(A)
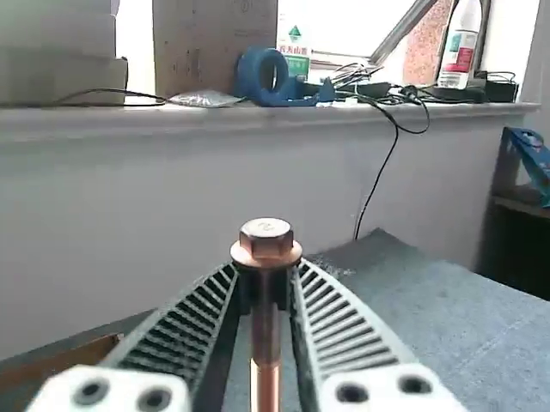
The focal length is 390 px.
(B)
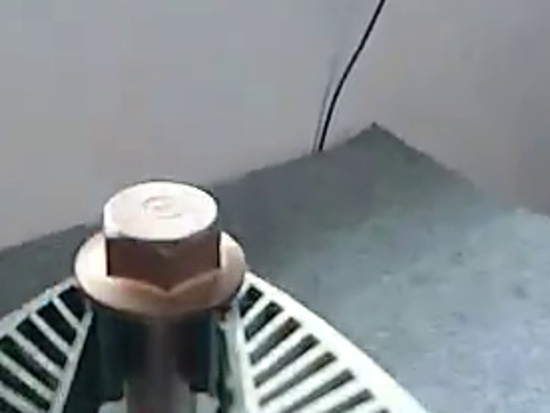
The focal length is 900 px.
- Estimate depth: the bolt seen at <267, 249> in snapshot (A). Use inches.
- 4.7 in
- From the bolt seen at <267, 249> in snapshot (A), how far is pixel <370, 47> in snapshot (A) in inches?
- 51.2 in
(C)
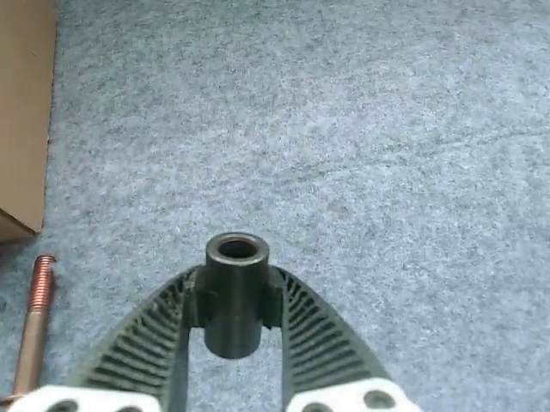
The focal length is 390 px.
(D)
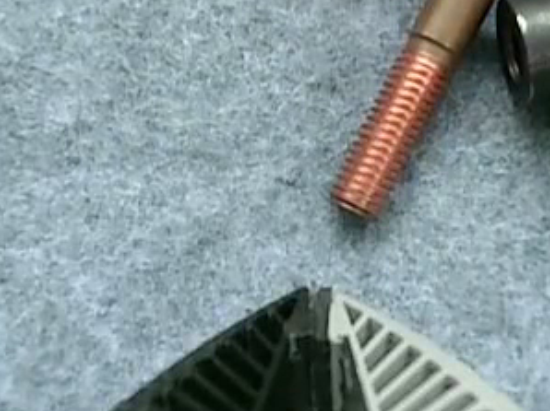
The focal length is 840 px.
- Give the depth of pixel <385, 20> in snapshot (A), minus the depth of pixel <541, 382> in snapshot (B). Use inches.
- 28.2 in
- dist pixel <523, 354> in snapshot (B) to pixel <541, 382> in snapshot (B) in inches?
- 1.0 in
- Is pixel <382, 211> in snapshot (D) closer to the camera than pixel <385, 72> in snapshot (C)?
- yes
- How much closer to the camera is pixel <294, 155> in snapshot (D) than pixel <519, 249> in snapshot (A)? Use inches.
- 43.2 in
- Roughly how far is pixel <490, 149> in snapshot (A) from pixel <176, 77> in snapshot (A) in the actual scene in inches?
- 36.4 in
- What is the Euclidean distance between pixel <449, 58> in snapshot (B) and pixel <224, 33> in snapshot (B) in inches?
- 12.1 in
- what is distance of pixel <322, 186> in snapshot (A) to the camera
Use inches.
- 27.2 in
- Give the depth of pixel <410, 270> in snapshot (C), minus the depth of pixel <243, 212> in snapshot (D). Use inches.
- 2.5 in
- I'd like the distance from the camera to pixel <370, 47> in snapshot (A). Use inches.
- 49.9 in
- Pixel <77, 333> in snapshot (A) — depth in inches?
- 18.3 in
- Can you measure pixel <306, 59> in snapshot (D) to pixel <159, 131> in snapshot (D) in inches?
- 1.0 in
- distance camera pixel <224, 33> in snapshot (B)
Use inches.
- 24.7 in
